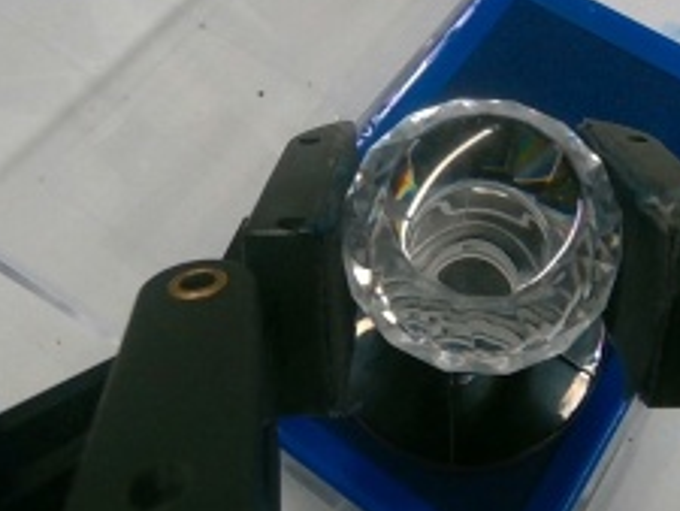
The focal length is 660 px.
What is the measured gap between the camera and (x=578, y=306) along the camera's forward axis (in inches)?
3.40

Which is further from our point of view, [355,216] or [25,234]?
[25,234]

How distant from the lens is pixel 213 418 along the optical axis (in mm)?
61

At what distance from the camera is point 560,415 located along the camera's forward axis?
11.8 cm

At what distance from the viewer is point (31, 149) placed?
0.18 metres

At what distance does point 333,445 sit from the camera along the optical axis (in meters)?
0.13

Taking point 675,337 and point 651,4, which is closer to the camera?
point 675,337

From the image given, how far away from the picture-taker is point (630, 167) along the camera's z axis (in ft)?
0.29

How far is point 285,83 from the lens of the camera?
18.2 cm

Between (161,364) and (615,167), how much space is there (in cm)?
6.4

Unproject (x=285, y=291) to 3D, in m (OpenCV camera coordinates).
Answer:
(-0.006, 0.004, 0.083)

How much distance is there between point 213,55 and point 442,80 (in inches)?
2.72

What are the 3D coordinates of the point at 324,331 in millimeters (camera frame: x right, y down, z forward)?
(-2, 10, 86)

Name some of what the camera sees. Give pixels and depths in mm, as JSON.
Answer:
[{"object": "faceted crystal stamp", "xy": [482, 234], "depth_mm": 95}]

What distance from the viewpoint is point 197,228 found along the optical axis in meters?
0.17

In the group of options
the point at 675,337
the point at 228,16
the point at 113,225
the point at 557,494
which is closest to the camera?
the point at 675,337

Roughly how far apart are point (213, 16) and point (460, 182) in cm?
12.5
